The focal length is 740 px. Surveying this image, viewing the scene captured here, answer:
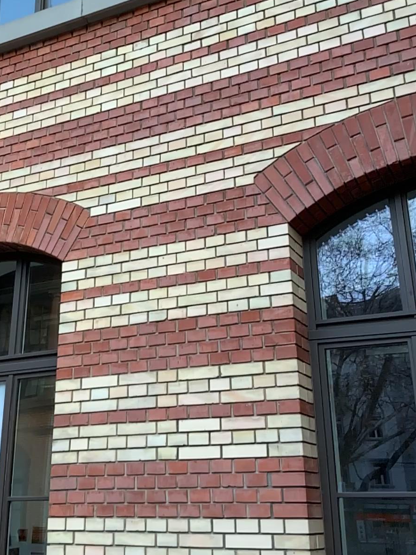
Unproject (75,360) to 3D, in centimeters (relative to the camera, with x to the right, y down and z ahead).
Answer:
(-82, 51, 464)

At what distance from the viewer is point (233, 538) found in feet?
12.8

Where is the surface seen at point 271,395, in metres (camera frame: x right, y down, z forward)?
(0.33, 0.62, 4.02)

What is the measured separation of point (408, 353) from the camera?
158 inches

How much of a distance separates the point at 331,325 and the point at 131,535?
1.58 m

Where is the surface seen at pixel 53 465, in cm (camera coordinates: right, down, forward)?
(-91, 111, 448)

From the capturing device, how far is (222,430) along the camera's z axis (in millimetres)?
4089

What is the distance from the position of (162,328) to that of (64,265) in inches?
35.4

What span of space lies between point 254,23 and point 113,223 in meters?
1.57

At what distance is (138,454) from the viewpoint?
168 inches

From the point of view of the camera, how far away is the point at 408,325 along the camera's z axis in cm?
406

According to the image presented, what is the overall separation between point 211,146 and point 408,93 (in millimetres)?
1199

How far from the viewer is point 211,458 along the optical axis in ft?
13.4

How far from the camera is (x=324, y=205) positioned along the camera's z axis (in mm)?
4288

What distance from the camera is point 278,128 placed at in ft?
14.5

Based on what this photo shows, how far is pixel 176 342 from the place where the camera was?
4349 mm

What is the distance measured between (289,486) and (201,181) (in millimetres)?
1827
